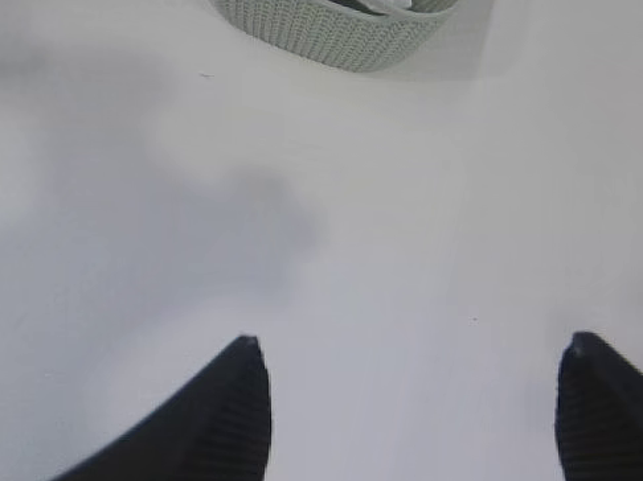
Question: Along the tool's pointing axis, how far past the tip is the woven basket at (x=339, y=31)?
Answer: 27.7 cm forward.

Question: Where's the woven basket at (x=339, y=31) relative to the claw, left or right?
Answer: Left, I think.

